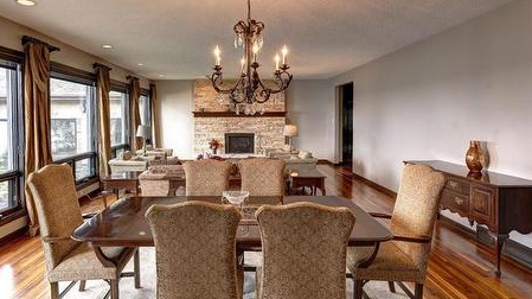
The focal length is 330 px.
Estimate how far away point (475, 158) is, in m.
3.482
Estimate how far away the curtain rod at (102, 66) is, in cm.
592.2
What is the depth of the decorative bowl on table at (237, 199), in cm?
231.4
